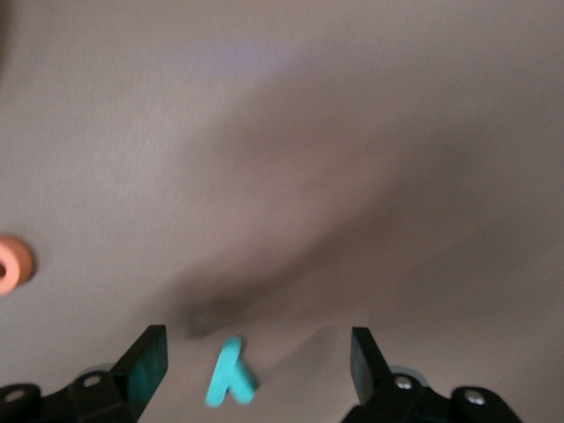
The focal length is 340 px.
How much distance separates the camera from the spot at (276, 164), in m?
0.152 m
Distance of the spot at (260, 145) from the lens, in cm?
15.0 cm
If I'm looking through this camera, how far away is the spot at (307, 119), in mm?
148 mm
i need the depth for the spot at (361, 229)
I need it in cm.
15.9 cm
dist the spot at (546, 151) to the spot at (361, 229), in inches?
3.6 in
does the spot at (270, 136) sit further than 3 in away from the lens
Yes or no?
yes
